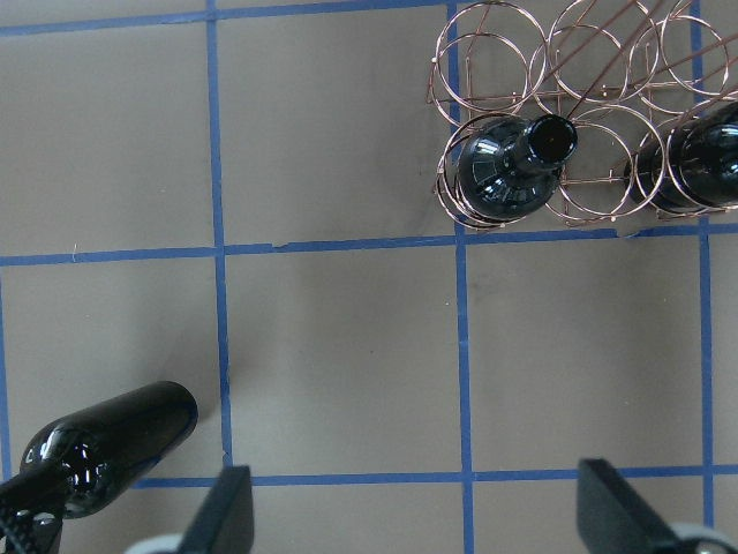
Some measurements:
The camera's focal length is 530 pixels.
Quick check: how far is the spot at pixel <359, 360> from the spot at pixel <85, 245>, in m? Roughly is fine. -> ~0.31 meters.
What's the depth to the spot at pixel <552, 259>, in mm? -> ~529 millimeters.
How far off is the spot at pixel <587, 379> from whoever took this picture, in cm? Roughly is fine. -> ~53 centimeters.
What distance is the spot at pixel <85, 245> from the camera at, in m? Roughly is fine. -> ~0.55 meters.
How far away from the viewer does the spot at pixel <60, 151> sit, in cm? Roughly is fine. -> ~55 centimeters.
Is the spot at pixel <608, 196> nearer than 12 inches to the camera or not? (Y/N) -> N.
